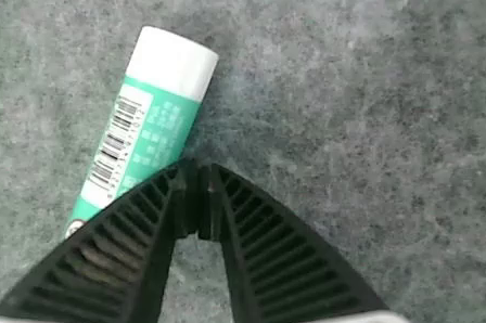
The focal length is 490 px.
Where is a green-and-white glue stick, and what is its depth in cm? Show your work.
Location: (169, 70)
Endpoints: (106, 129), (179, 157)
Apparent size = √((179 − 106)² + (157 − 129)²) = 78 px
Real size ≈ 2.0 cm
Distance from the camera = focal length × real size / apparent size = 490 × 2.0 / 78 = 12.6 cm
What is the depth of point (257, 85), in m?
0.132
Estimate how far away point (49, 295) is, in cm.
8.2
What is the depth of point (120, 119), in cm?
12.0
